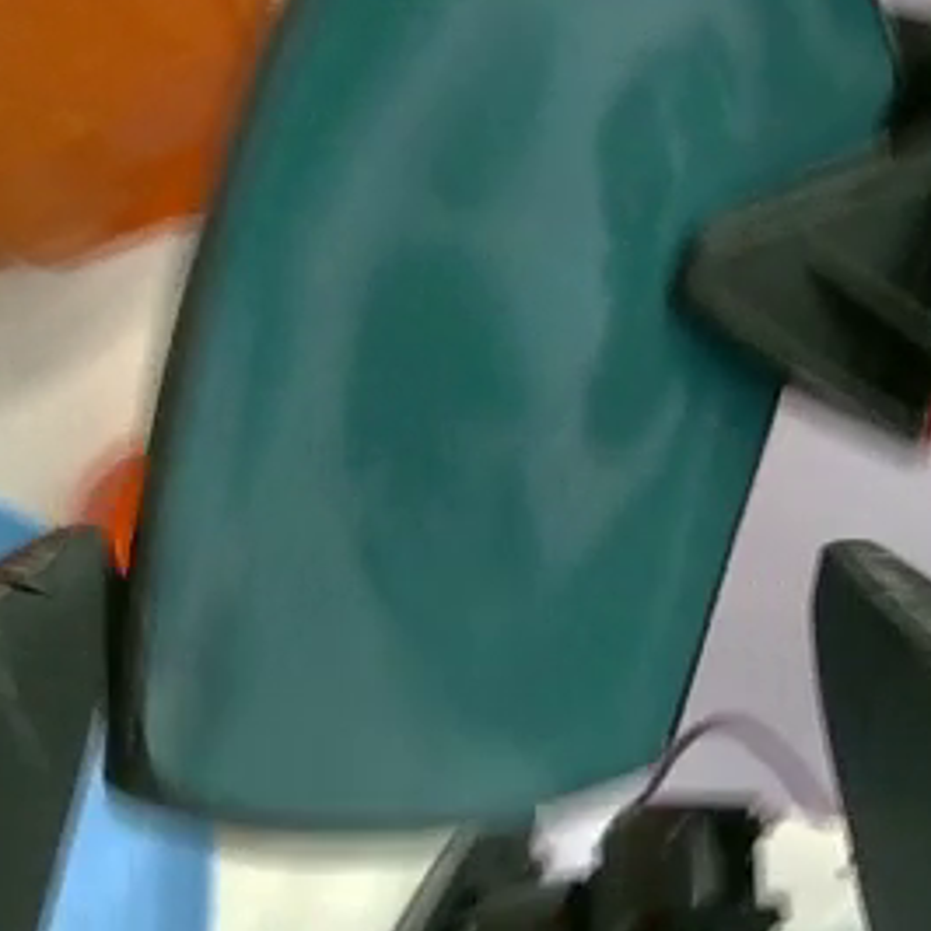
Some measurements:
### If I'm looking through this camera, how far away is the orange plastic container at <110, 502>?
About 506 mm

